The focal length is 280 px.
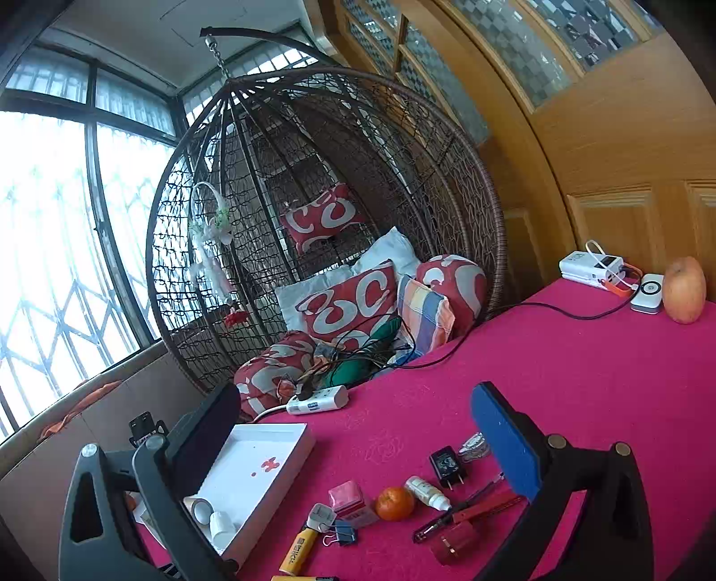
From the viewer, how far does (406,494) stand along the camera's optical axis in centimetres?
22.4

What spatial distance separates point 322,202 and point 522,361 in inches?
35.70

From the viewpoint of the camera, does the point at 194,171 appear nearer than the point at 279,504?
No

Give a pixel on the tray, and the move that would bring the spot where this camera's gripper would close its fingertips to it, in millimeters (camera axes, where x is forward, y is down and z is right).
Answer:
(268, 487), offset (162, 210, -115)

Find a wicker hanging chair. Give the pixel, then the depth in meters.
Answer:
(365, 160), 0.998 meters

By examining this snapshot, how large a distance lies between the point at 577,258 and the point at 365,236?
88.0 centimetres

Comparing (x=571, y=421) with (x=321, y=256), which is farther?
(x=321, y=256)

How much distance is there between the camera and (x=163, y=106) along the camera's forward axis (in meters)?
1.334

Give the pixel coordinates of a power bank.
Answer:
[590, 266]

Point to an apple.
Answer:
[684,291]

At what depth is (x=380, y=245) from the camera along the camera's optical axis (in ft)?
3.424

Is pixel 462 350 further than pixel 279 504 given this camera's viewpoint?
Yes

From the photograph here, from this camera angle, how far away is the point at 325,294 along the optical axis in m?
0.999

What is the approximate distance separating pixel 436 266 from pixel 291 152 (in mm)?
765

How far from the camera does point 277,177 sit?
1.032m

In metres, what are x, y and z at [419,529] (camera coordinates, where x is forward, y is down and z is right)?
(0.188, 0.214, 0.061)

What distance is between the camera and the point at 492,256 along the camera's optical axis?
1.881 feet

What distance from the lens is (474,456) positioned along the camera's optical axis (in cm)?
25.0

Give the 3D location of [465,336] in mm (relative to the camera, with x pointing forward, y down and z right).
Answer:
(507, 67, 215)

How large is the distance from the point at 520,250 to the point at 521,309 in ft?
0.986

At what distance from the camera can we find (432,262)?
0.628 metres
